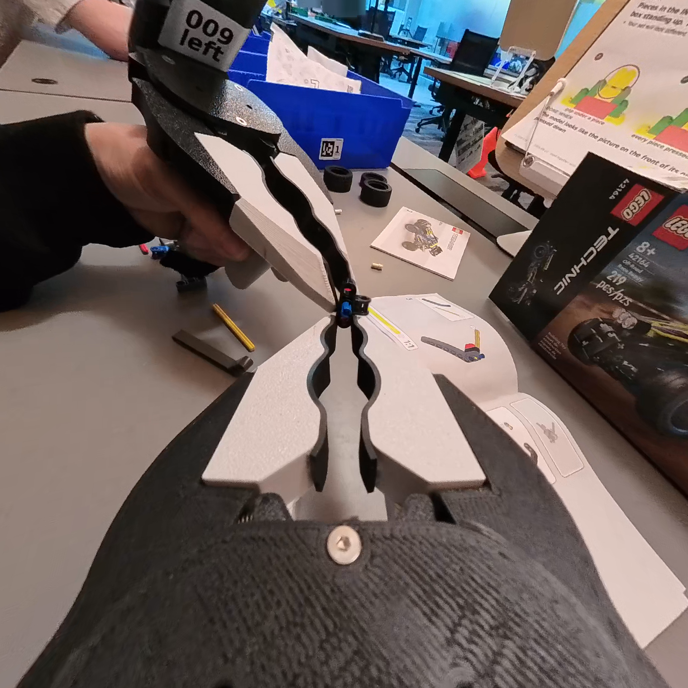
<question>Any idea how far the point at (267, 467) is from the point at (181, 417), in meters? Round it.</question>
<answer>0.13 m</answer>
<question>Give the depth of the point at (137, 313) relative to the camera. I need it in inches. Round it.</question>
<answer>8 in</answer>
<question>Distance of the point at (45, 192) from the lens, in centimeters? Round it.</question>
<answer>16 cm</answer>
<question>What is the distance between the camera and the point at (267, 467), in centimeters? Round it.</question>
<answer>7 cm</answer>
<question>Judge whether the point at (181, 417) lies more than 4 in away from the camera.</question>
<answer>yep</answer>
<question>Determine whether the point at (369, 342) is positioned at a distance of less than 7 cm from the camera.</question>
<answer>nope</answer>
